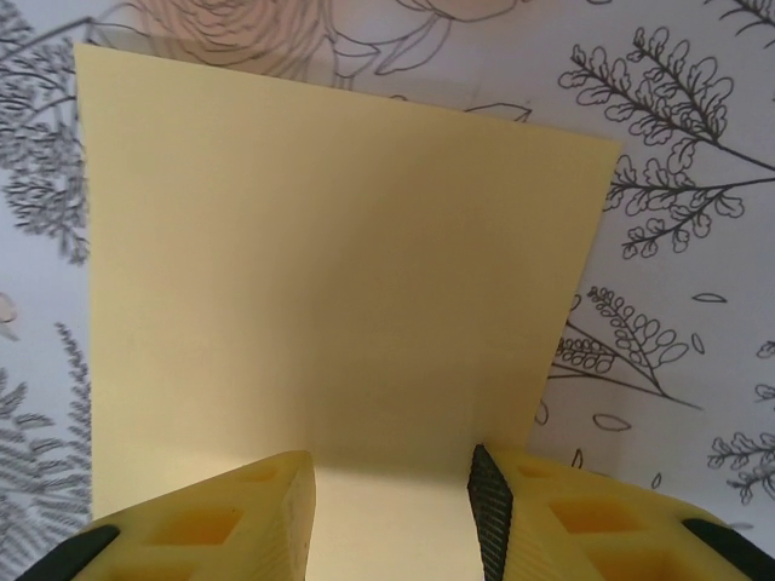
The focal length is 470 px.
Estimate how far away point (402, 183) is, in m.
0.08
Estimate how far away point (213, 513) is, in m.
0.07
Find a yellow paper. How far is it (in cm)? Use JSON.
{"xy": [334, 272], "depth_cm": 8.9}
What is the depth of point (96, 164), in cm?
9.3
